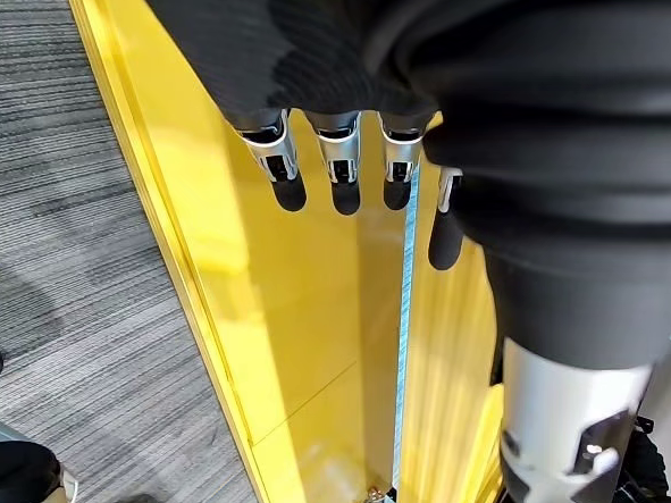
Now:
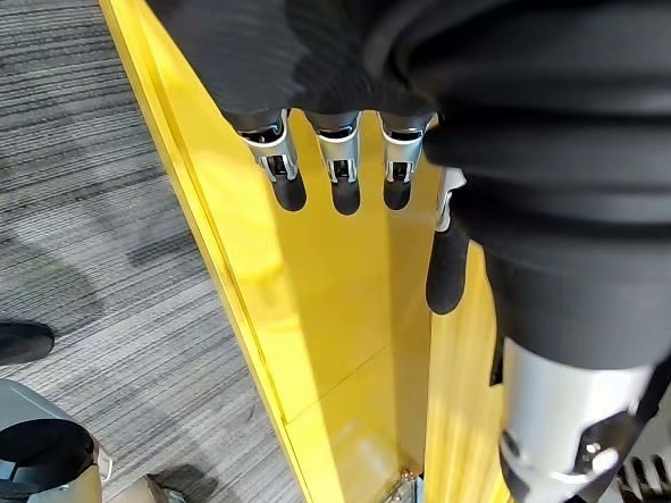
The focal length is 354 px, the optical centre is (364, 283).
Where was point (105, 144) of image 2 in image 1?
[68, 160]
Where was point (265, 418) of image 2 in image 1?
[228, 441]
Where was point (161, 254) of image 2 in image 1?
[123, 272]
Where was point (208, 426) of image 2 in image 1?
[167, 452]
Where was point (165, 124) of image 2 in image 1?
[139, 144]
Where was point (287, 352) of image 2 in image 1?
[256, 371]
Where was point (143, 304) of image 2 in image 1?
[101, 324]
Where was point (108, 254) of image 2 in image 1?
[66, 272]
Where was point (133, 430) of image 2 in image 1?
[85, 459]
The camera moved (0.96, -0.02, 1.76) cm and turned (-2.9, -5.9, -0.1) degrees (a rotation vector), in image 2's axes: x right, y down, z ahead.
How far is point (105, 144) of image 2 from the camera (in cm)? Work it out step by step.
Match in image 1: (68, 160)
Lens distortion: small
With the camera's turn undone = (68, 160) rotated by (2.9, 5.9, 0.1) degrees = (121, 149)
Shift in x = 121 - 105 = 16 px
Pixels from centre = 121 - 364 = -243 px
Depth = (focal length × move right - pixels from centre × move ahead) / shift = (354 × 0.96 - (-243) × 1.76) / 16 = (339.84 - (-427.68)) / 16 = 767.52 / 16 = 48.0 cm
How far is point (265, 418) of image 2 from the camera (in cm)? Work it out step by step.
Match in image 1: (228, 441)
Lens distortion: small
With the camera's turn undone = (228, 441) rotated by (2.9, 5.9, 0.1) degrees = (270, 415)
Shift in x = 270 - 265 = 5 px, too small to triangulate
Depth by eye ≈ 86.9 cm
